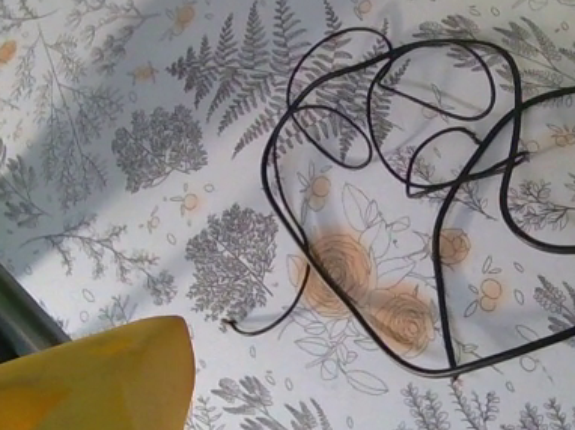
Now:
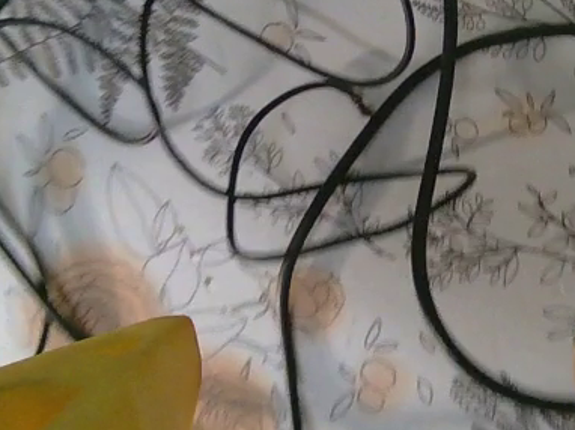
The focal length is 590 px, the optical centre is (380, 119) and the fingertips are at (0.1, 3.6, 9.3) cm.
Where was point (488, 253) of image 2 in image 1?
[550, 212]
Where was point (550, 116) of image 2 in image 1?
out of view
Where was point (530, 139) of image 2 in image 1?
[568, 147]
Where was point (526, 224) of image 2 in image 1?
[570, 195]
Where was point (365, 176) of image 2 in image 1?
[478, 175]
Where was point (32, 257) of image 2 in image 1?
[301, 235]
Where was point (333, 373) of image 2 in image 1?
[465, 290]
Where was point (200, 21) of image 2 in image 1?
[391, 105]
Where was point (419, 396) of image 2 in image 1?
[515, 300]
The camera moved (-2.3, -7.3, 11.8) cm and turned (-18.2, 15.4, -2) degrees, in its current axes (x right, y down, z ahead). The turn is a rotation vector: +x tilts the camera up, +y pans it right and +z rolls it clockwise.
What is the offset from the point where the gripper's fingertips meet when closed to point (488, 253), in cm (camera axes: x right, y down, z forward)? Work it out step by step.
In image 1: (550, 212)
Lens distortion: small
Without the rotation = (550, 212) rotated by (18.2, -15.4, 2) degrees = (386, 25)
Shift in y = 25 - 253 = -228 px
Pixels from centre = 25 - 119 = -94 px
Depth = (focal length · move down - pixels from centre · move ahead) / shift = (590 · (-7.3) - (-94) · 11.8) / (-228) = (-4307 - (-1109.2)) / (-228) = -3197.8 / (-228) = 14.0 cm
Right of the camera = (x - centre x) · depth / focal length = (488 - 380) · 14.0 / 590 = 2.6 cm
Down from the camera = (y - centre y) · depth / focal length = (253 - 119) · 14.0 / 590 = 3.2 cm
Offset = (right, down, depth) - fingertips = (2.6, 3.2, 14.0) - (0.1, 3.6, 9.3) = (2.5, -0.4, 4.7) cm
If I closed now, would that point be between the fingertips? no
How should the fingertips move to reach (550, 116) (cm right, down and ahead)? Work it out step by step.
In image 1: out of view, so can't triangulate
Estimated depth ≈ 13.9 cm
Right of the camera = (x - centre x) · depth / focal length = (550 - 380) · 13.9 / 590 = 4.0 cm
Down from the camera = (y - centre y) · depth / focal length = (116 - 119) · 13.9 / 590 = -0.1 cm
Offset = (right, down, depth) - fingertips = (4.0, -0.1, 13.9) - (0.1, 3.6, 9.3) = (3.9, -3.7, 4.6) cm
If I closed now, would that point be between the fingertips? no
